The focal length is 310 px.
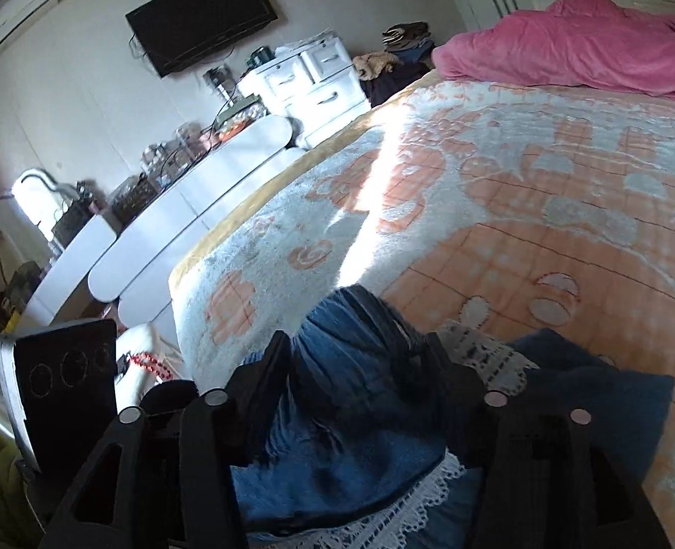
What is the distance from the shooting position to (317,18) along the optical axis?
149.0 cm

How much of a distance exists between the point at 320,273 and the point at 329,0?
7.148 feet

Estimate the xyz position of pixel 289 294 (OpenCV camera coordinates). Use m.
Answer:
(-0.057, 0.024, 0.358)

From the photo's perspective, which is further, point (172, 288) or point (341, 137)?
point (341, 137)

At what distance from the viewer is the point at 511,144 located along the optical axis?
357 millimetres

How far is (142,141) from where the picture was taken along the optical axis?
48.72 inches

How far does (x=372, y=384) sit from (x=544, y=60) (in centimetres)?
73.2

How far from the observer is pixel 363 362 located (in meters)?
0.125

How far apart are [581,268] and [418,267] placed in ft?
0.511

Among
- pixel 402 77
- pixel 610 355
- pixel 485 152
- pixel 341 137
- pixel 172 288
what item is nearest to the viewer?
pixel 610 355

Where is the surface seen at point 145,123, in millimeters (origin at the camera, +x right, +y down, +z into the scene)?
(-1011, -761, 1213)

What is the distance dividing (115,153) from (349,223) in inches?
58.95

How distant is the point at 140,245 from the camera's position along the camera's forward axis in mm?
1098

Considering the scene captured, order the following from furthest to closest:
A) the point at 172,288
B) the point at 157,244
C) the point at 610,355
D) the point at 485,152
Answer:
the point at 157,244 → the point at 172,288 → the point at 485,152 → the point at 610,355

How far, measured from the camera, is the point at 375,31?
5.735 feet

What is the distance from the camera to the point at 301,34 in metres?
1.487

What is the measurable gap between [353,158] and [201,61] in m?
1.404

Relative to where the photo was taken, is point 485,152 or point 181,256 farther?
point 181,256

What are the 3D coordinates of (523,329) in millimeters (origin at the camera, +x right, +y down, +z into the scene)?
(137, 42, 195)

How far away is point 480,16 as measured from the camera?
2.029 m

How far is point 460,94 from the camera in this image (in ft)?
1.765

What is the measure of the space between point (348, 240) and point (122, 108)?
5.134ft
